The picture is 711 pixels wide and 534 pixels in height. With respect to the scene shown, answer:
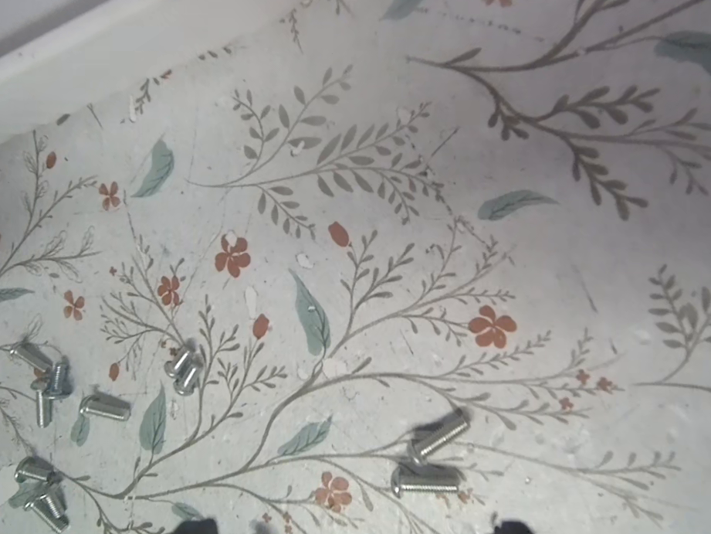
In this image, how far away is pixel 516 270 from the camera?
0.173 m

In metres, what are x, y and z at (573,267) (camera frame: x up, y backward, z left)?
(0.000, -0.166, -0.070)

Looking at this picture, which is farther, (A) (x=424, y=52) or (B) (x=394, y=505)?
(B) (x=394, y=505)

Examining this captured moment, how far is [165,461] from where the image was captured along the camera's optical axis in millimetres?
237

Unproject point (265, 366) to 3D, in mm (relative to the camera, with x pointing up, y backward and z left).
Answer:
(-38, -212, 37)

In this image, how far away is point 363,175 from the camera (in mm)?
189

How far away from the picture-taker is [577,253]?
0.166m

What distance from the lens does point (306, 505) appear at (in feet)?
0.695

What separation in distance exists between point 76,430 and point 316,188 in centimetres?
17.1

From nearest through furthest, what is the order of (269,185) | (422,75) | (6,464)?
(422,75) → (269,185) → (6,464)

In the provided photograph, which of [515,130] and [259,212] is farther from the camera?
[259,212]

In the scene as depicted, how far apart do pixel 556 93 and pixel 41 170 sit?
23.1 centimetres

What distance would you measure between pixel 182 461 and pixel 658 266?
202 mm

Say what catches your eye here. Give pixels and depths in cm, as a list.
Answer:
- desktop [659,284]: 15.8 cm

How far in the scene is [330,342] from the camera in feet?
0.658

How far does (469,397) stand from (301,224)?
3.37 inches

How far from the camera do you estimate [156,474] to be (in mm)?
239

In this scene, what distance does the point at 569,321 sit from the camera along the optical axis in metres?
0.168
